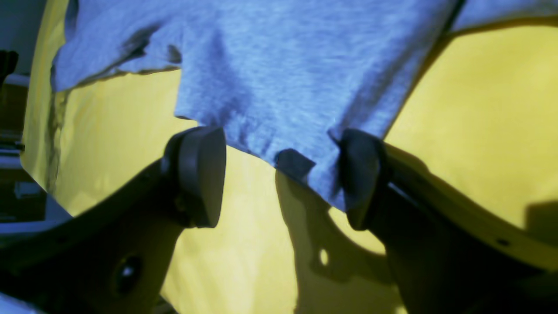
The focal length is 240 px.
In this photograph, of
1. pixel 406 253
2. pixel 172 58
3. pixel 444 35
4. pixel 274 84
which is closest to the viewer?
pixel 406 253

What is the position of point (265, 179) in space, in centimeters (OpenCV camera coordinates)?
(-0.9, 1.5, 15.5)

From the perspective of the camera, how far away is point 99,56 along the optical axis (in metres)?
0.33

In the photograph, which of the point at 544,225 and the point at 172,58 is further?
the point at 172,58

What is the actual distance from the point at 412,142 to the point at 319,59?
0.07 m

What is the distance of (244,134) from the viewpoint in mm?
147

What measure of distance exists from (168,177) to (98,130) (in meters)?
0.36

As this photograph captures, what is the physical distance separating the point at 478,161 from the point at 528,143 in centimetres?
1.6

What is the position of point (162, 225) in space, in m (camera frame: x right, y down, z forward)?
(-0.037, 0.021, 0.075)

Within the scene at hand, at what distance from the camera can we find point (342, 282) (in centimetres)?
12.1

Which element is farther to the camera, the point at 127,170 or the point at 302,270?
the point at 127,170

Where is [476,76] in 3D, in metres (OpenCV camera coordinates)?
(0.080, -0.033, 0.097)

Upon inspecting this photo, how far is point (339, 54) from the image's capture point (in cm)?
12.9

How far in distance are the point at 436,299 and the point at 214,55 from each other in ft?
0.61

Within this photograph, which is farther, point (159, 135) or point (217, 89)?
point (159, 135)

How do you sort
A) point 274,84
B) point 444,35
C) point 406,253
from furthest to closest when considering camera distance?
1. point 274,84
2. point 444,35
3. point 406,253

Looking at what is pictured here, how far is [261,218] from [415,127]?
0.337 feet

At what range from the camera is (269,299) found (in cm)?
14.6

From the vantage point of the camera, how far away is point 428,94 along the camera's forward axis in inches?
4.20

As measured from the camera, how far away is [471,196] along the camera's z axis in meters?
0.10

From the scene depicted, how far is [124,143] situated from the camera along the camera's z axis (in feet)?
0.95

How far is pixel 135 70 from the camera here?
282 millimetres

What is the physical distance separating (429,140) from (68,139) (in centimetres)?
56.5
